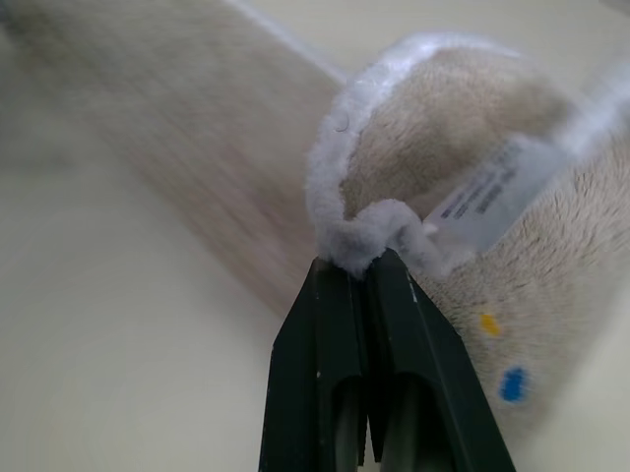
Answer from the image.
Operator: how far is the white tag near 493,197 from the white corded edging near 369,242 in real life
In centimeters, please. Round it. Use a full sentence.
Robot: As the crow flies, the white corded edging near 369,242 to the white tag near 493,197 is 4 centimeters.
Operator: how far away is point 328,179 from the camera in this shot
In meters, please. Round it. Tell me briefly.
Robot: The distance between the lens and point 328,179 is 0.08 meters.
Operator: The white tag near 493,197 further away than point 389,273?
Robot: yes
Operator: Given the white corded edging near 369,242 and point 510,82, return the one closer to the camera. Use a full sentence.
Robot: In the depth comparison of the white corded edging near 369,242 and point 510,82, the closer one is the white corded edging near 369,242.
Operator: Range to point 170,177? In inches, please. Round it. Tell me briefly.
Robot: Point 170,177 sits 7 inches from the camera.
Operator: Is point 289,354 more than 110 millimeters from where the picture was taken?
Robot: no
